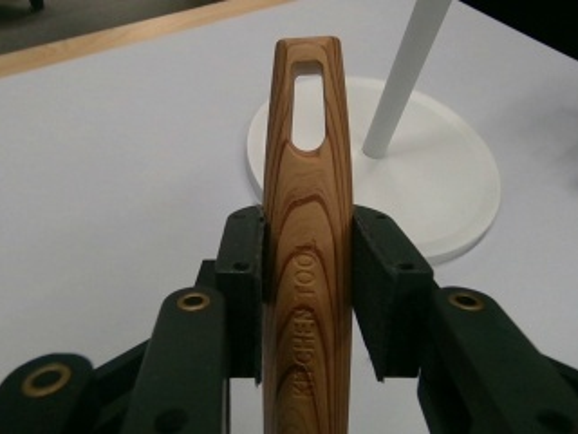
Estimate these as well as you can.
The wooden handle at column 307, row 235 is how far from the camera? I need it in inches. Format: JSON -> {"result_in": 3.7}
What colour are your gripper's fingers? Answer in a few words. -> Dark, nearly black
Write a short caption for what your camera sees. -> Gripper holding a wooden kitchen tool
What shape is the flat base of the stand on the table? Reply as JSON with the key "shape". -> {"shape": "round"}
